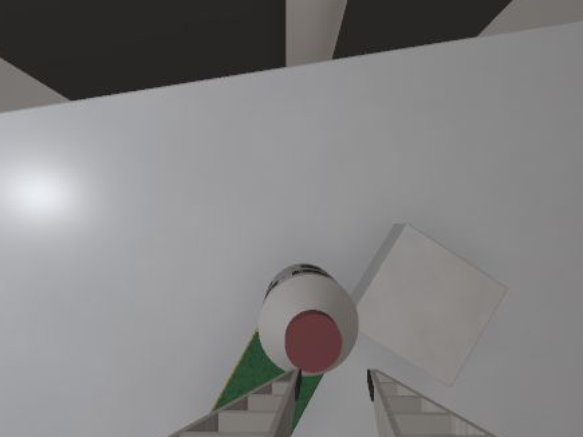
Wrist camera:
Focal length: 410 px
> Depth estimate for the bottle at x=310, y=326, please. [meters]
0.211 meters
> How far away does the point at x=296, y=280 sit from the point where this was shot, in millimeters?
250 millimeters
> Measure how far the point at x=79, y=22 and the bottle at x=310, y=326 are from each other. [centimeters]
66.9 centimeters
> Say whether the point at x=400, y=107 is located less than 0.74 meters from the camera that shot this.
yep
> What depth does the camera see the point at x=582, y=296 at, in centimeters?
34.8 centimeters
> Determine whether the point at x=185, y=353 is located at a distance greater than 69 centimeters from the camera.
nope
